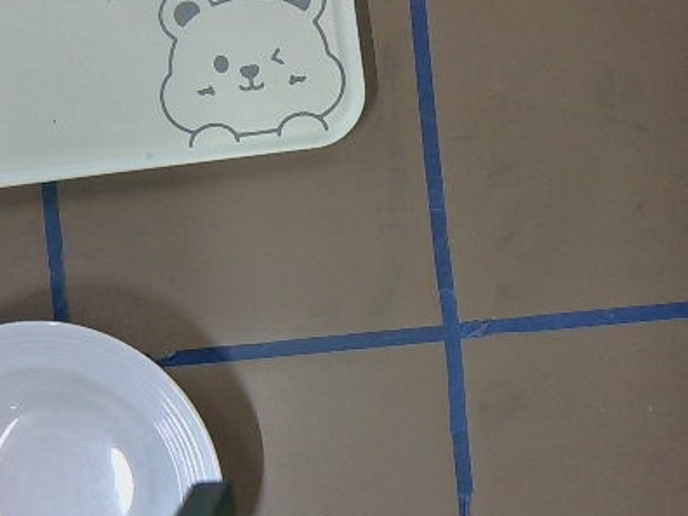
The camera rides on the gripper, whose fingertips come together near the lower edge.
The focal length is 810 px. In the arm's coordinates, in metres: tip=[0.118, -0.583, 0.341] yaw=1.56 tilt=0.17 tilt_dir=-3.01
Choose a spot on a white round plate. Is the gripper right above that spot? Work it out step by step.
White round plate: pixel (37, 454)
Where the gripper would land: (452, 324)
Gap right in the picture ≈ -0.262 m
Gap up in the picture ≈ -0.076 m
Picture right, in the arm's axes = (cos(yaw), sin(yaw)) = (cos(1.56), sin(1.56)) = (0.011, 1.000)
Picture up, in the arm's axes = (-sin(yaw), cos(yaw)) = (-1.000, 0.011)
Move = gap right × picture right + gap up × picture up = -0.262 × (0.011, 1.000) + (-0.076) × (-1.000, 0.011) = (0.073, -0.263) m
Target = tip + move = (0.118, -0.583) + (0.073, -0.263) = (0.191, -0.846) m
Distance to move = √(0.073² + (-0.263)²) = 0.273 m
Lined up (within 0.02 m)? 0.273 ≥ 0.02, so no
